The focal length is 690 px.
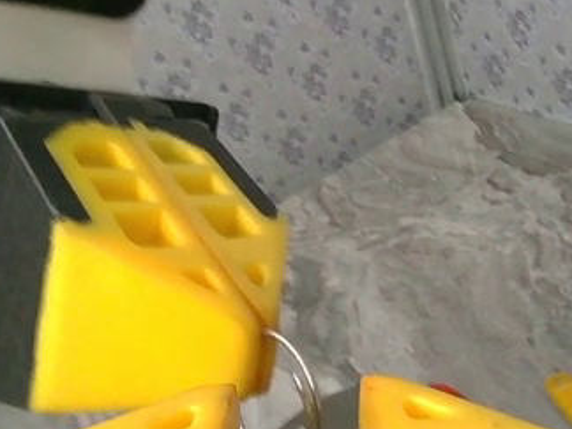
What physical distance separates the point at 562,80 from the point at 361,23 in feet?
0.840

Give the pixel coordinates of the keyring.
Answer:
[290,408]

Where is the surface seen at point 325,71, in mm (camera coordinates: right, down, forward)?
(51, -183, 867)

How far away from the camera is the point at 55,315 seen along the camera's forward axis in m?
0.116

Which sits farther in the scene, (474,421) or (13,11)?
(13,11)

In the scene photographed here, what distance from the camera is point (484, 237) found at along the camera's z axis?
0.651 m

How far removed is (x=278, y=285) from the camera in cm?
12.5

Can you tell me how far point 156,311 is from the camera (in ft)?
0.373

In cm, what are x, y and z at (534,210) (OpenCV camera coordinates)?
(23.8, -0.4, 66.1)

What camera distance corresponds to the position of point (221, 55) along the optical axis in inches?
31.23

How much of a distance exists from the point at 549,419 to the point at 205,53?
523 millimetres

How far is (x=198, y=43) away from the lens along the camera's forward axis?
0.775 metres

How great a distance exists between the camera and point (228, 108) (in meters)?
0.820

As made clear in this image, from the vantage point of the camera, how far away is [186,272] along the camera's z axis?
0.387ft

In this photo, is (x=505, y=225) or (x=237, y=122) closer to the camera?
(x=505, y=225)

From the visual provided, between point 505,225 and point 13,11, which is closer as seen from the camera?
point 13,11

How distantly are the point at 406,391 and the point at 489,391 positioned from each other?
0.449 metres

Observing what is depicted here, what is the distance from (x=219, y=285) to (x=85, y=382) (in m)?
0.027
